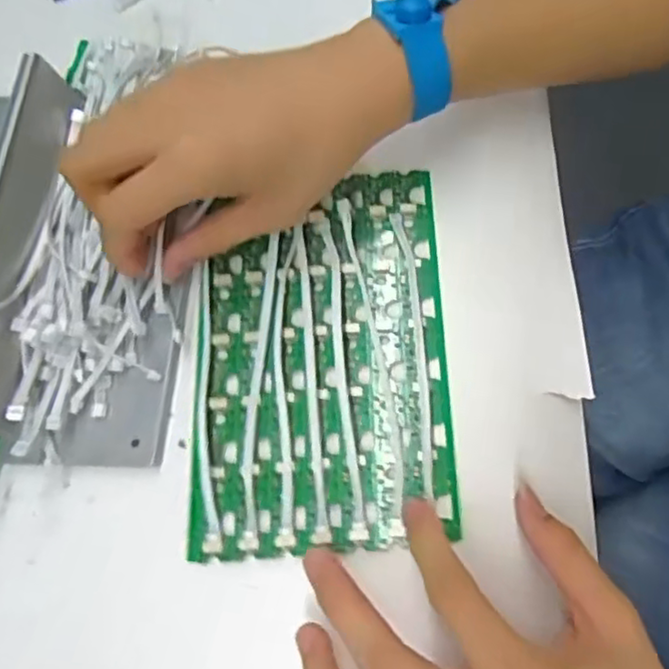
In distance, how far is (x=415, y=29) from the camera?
270 mm

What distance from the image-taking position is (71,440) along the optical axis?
320 mm

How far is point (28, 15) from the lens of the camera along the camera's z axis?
0.405 metres

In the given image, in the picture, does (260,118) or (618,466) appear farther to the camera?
(618,466)

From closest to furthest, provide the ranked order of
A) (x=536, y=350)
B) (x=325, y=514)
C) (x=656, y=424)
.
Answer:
1. (x=325, y=514)
2. (x=536, y=350)
3. (x=656, y=424)

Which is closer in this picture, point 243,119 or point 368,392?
point 243,119

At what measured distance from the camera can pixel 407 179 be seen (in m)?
0.337

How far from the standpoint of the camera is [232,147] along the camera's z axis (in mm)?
269

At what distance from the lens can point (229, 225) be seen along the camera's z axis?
0.307 m

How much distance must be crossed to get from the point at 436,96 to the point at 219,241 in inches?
4.88

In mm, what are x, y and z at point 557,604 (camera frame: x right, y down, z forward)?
(101, 119, 291)

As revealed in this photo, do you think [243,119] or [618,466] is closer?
[243,119]

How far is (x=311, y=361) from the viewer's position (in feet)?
1.042

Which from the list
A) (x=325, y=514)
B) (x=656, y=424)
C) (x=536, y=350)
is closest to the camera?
(x=325, y=514)

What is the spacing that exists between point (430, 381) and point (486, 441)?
0.139 feet

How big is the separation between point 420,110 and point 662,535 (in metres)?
0.306

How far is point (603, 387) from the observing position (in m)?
0.383

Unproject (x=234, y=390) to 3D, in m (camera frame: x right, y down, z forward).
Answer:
(-0.046, 0.025, 0.325)

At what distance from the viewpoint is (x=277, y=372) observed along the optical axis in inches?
12.58

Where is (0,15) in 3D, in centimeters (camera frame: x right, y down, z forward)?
(-20.1, -19.6, 40.4)

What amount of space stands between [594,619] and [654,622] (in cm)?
18.9

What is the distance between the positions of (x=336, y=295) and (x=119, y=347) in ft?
0.342

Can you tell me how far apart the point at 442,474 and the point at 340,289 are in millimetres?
101
